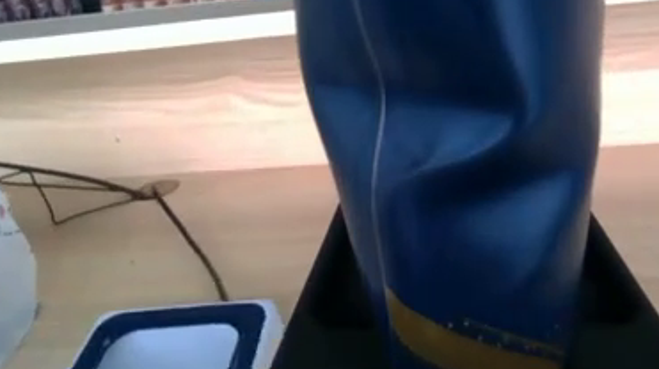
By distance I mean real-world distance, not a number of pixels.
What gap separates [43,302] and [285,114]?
11.34 inches

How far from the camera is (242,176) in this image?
0.670 metres

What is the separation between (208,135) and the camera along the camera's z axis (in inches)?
26.93

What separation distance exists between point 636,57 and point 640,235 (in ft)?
0.633

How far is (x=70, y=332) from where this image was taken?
0.461 meters

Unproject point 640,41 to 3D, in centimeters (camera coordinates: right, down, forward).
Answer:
(29.2, -13.5, 51.4)

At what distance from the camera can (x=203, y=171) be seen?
700 mm

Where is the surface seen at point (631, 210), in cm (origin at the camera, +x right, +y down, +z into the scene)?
(25.2, 2.2, 46.0)

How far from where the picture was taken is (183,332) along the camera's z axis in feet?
0.997

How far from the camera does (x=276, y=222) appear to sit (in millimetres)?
557

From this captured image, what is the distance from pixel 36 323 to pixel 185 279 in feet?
0.357

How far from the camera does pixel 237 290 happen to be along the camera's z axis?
0.471m

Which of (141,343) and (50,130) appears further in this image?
(50,130)

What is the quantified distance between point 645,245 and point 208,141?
0.469m

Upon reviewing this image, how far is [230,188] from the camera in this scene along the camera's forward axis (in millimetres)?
645

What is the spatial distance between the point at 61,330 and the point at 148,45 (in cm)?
26.0

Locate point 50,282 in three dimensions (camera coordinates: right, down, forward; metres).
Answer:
(-0.229, 0.082, 0.529)

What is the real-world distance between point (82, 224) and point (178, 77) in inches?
7.09

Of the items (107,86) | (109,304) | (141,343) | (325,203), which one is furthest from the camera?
(107,86)

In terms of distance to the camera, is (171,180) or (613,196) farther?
(171,180)

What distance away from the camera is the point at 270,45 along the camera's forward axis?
623mm

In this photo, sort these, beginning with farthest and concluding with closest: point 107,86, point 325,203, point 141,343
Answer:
point 107,86 → point 325,203 → point 141,343
